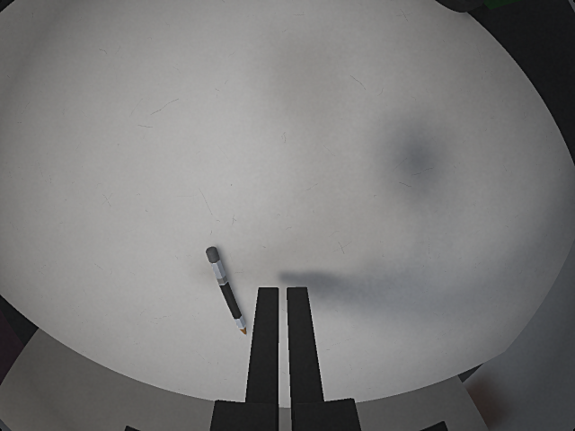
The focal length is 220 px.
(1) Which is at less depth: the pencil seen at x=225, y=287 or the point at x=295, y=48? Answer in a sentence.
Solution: Out of the pencil seen at x=225, y=287 and the point at x=295, y=48, closest to the camera is the point at x=295, y=48.
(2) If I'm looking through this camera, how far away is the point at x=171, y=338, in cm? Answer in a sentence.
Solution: From the viewpoint of this photo, the point at x=171, y=338 is 19.5 cm away.
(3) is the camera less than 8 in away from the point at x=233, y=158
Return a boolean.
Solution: true
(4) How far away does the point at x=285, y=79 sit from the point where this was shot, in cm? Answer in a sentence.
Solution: The point at x=285, y=79 appears at a camera distance of 11.9 cm.
